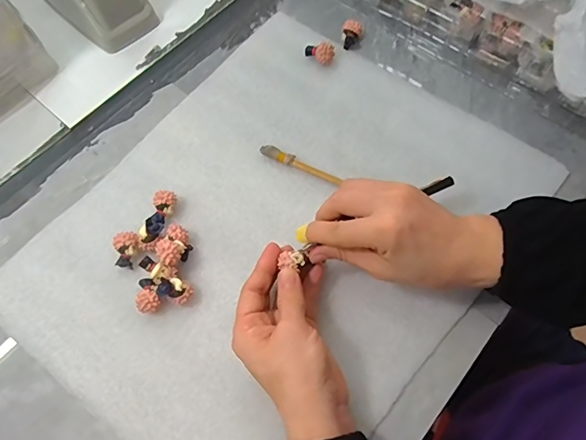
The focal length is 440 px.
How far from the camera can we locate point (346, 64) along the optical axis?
46.4 centimetres

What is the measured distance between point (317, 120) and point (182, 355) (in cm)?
24.8

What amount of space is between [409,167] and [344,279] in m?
0.125

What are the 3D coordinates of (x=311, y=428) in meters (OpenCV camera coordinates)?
(0.012, 0.128, 0.271)

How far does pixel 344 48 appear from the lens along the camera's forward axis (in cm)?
47.0

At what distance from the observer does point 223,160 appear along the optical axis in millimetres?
421

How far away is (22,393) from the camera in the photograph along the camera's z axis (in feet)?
1.118

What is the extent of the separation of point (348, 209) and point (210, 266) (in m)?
0.136

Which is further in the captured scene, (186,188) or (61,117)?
(61,117)

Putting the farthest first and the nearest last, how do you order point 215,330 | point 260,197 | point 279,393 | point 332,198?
point 260,197
point 215,330
point 332,198
point 279,393

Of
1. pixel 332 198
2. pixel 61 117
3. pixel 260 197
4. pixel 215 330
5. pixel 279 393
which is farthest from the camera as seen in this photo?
pixel 61 117

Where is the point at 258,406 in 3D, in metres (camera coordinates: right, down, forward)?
(-0.026, 0.139, 0.329)

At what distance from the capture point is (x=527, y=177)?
396 mm

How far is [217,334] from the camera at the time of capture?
0.352 m

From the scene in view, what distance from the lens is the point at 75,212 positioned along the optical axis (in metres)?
0.404

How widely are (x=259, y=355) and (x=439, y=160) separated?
0.817 ft

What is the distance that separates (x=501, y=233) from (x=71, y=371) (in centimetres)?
33.6

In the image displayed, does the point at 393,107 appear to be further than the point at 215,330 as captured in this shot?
Yes

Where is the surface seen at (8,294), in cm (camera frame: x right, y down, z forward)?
(-23.7, 6.2, 37.3)

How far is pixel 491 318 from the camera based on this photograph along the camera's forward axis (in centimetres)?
35.3

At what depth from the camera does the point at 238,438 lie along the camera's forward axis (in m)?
0.320

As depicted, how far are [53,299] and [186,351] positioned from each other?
0.396 ft

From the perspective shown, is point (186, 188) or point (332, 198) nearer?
point (332, 198)
